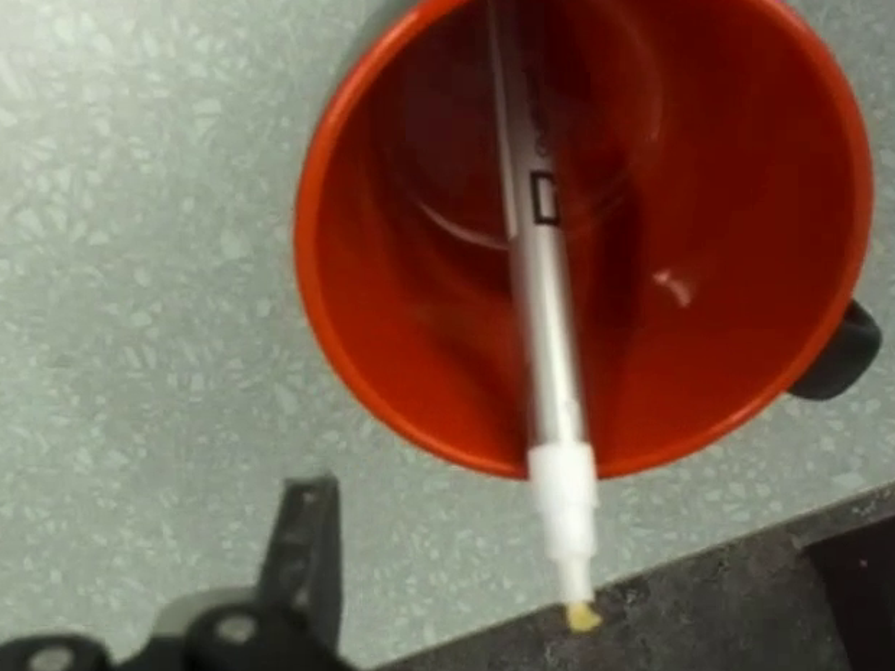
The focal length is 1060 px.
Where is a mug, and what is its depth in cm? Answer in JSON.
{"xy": [751, 224], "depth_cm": 19.5}
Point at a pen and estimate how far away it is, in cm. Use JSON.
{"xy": [544, 296], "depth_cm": 18.5}
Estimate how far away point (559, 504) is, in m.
0.17
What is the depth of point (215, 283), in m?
0.26
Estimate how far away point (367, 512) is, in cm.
29.6
